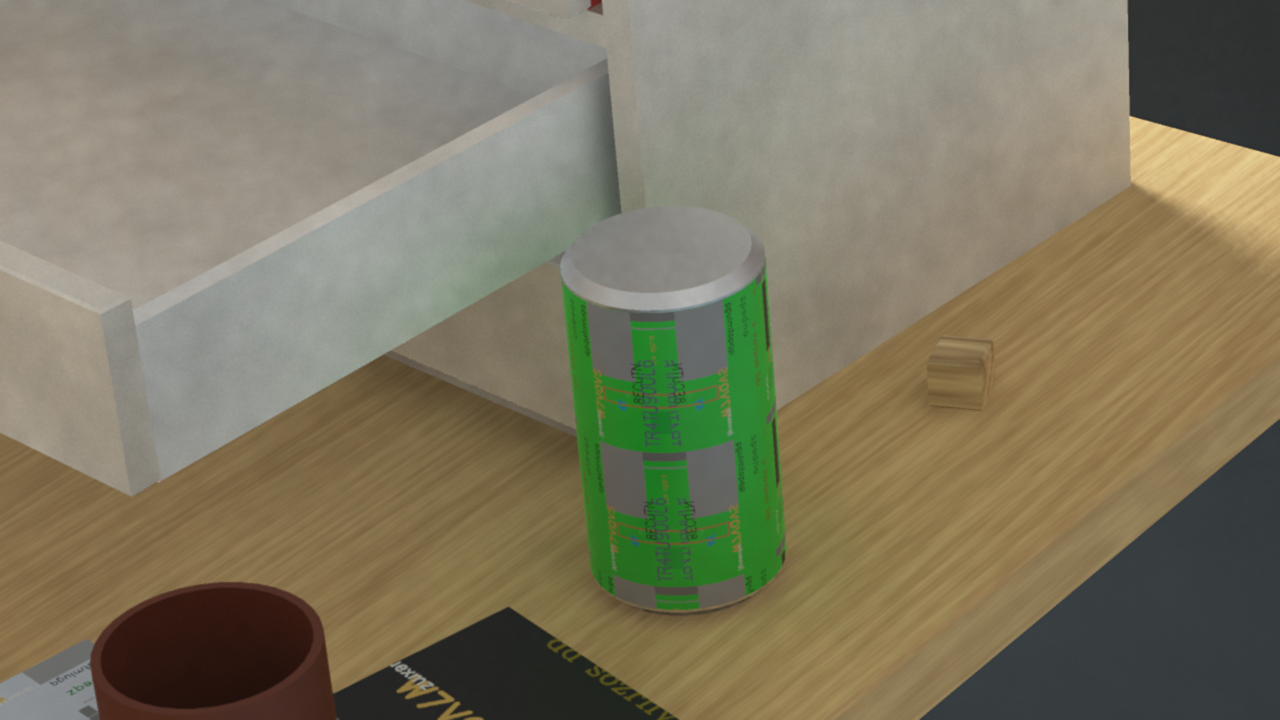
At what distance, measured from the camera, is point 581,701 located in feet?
3.974

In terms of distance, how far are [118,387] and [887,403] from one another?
32.6cm

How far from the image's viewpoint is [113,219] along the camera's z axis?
4.479 feet

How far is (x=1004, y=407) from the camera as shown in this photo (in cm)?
139.5

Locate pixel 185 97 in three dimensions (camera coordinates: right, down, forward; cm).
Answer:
(-16.7, -9.6, 144.5)

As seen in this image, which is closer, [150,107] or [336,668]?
[336,668]

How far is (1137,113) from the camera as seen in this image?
202.3cm

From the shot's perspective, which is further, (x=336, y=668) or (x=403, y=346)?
(x=403, y=346)

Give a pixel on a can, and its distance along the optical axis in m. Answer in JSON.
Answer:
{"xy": [675, 408], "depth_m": 1.253}

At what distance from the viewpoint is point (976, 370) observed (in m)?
1.385

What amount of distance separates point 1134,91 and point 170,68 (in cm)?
69.8

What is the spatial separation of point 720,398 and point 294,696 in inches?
8.08

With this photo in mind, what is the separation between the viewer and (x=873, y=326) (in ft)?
4.705

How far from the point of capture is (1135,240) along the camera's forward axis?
149.3cm

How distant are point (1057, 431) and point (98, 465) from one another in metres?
0.354

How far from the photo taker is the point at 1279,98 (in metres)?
1.959

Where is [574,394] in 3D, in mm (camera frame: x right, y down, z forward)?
(-21, 11, 1279)

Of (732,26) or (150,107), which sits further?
(150,107)
